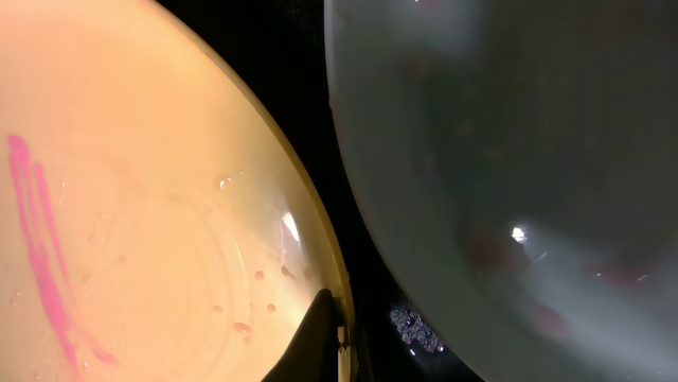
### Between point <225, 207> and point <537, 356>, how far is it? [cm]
9.5

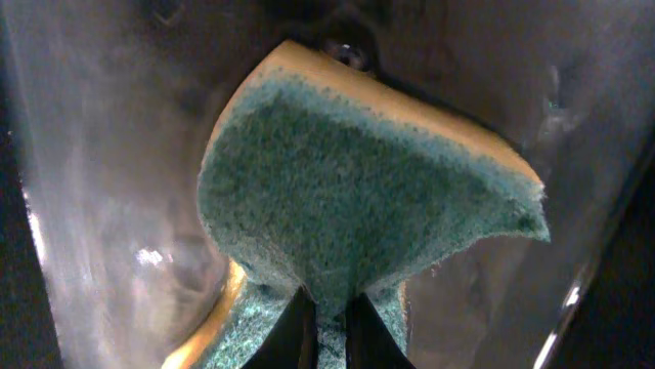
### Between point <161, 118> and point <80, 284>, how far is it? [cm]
6.5

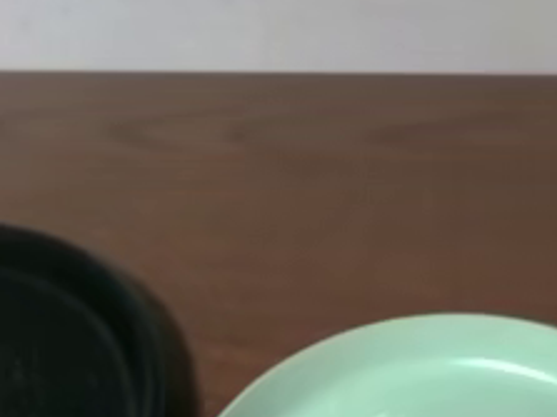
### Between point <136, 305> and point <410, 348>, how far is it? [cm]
13.8

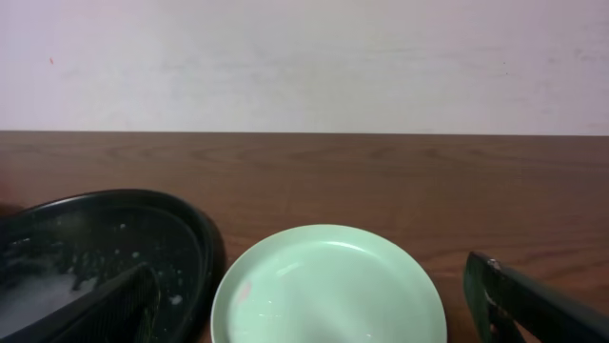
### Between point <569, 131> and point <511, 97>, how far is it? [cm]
12.5

